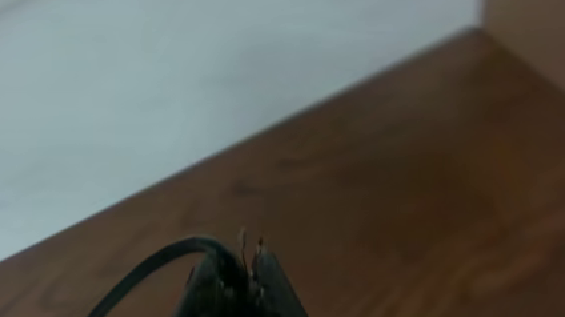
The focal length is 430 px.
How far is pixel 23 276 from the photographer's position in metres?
0.65

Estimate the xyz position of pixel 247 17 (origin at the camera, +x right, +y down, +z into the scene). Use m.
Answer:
(-0.046, -0.180, 0.544)

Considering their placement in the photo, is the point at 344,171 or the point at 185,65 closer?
the point at 185,65

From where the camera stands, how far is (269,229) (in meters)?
0.61

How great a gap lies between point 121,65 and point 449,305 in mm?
473

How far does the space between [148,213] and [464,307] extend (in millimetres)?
444

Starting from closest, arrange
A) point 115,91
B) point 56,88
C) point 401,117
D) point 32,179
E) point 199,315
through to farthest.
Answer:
1. point 199,315
2. point 56,88
3. point 115,91
4. point 32,179
5. point 401,117

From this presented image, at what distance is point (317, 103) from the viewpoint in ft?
2.34

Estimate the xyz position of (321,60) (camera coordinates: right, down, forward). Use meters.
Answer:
(0.057, -0.147, 0.651)

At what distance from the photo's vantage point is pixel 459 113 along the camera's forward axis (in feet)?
2.12

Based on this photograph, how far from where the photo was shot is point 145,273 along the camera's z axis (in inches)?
23.94

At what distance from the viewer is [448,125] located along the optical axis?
2.098 ft

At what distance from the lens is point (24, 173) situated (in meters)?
0.56

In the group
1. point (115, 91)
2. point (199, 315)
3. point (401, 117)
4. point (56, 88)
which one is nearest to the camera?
point (199, 315)

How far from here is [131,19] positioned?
477 mm

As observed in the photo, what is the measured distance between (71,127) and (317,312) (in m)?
0.39

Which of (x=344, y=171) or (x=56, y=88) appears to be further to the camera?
(x=344, y=171)

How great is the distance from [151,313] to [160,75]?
31.9 centimetres

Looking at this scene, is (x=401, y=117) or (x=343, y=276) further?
(x=401, y=117)

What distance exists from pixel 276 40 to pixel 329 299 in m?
0.34

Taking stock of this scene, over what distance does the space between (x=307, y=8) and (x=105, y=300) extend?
493mm

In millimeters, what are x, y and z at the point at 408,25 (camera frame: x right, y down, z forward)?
(190, -203, 675)

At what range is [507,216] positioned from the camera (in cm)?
55.2
